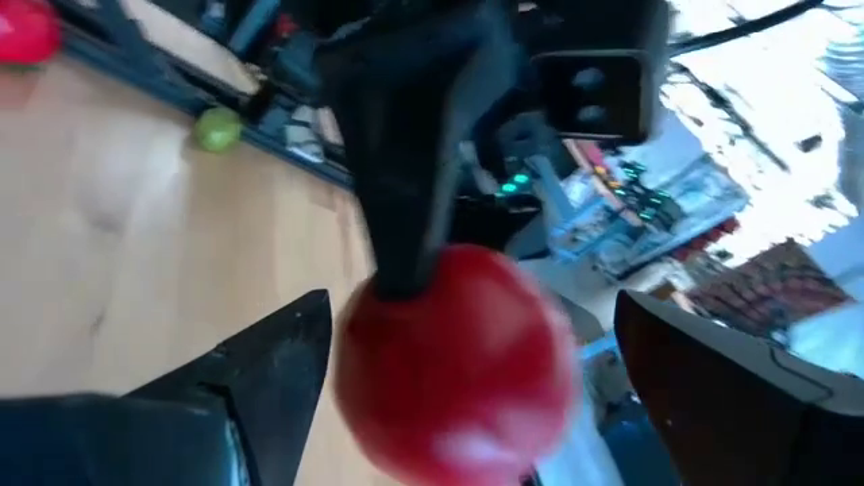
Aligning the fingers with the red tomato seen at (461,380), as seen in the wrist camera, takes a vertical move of 0.4 inches down.
